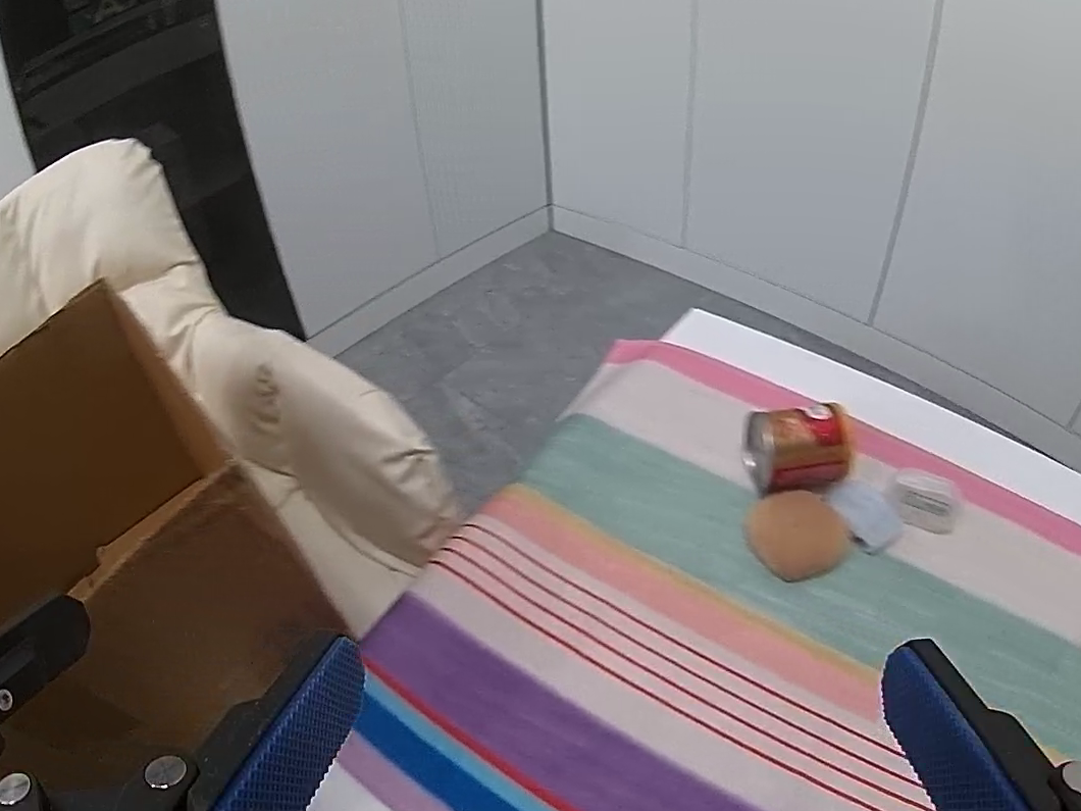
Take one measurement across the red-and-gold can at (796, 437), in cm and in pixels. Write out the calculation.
Physical size ≈ 5.3 cm
Opposite edges: (793, 408), (802, 488)
Size in pixels = √((802 − 793)² + (488 − 408)²) = 81 px
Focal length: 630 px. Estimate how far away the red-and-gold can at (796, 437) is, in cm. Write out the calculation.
Distance from the camera = focal length × physical size / size in pixels = 630 × 5.3 / 81 = 41.2 cm
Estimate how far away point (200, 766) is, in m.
0.06
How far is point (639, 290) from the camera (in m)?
1.41
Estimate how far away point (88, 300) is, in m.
0.32
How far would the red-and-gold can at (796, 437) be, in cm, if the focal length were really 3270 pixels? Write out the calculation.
Distance from the camera = focal length × physical size / size in pixels = 3270 × 5.3 / 81 = 214.0 cm
